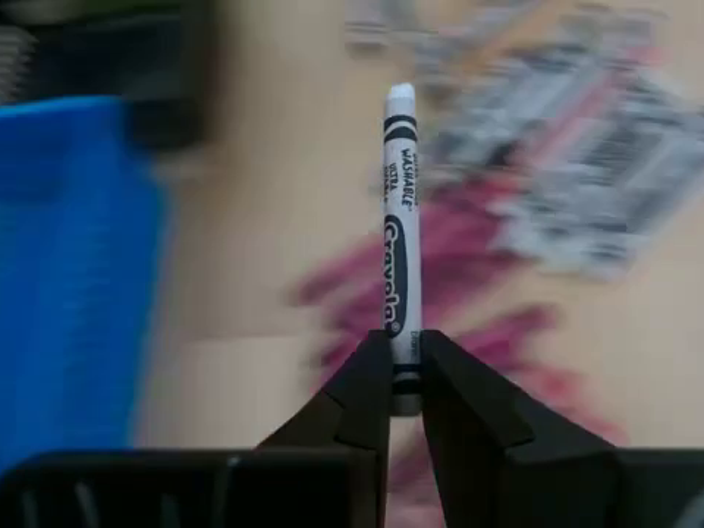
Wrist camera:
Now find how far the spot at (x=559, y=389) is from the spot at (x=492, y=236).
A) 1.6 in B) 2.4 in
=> B
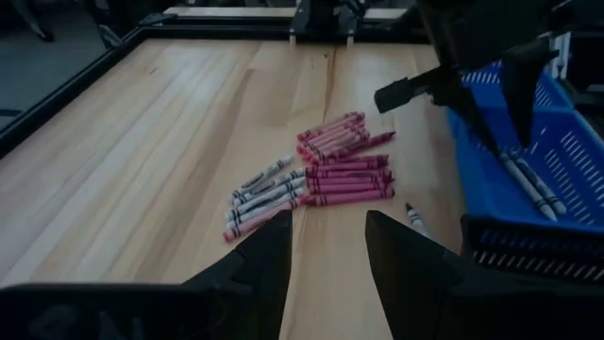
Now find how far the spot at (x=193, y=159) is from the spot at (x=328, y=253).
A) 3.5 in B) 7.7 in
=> B
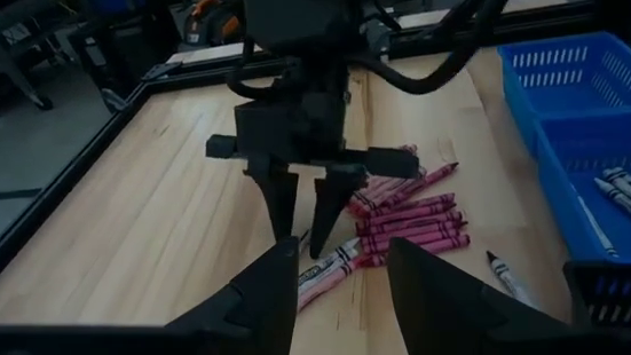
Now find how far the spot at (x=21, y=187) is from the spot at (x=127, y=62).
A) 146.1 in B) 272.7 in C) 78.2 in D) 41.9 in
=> D
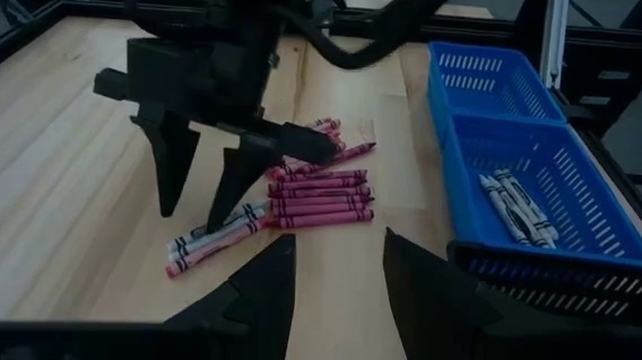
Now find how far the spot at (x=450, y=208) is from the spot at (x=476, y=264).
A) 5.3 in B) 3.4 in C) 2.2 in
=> B
